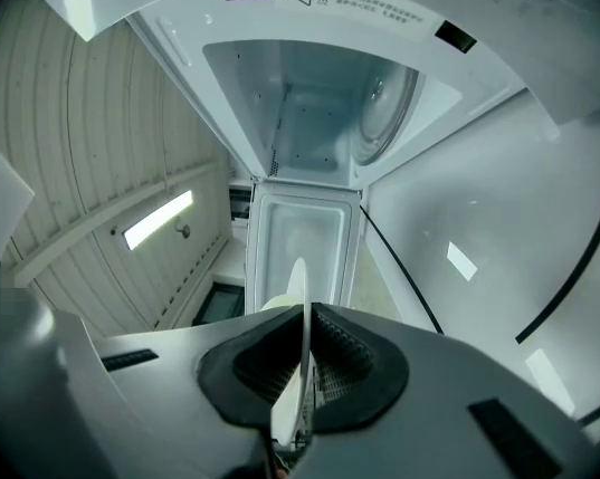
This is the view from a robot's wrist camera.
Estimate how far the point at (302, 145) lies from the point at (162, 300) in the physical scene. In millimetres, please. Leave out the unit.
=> 3140
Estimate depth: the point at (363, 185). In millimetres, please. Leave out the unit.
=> 310
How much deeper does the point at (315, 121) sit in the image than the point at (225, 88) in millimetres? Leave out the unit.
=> 247
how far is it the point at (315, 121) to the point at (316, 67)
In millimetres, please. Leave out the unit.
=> 128
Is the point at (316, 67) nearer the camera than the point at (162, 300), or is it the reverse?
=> point at (316, 67)
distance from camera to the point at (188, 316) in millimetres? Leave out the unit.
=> 2582
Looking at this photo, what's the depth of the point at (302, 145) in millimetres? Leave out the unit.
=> 343
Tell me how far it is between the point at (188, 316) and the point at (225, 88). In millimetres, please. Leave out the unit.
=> 3466
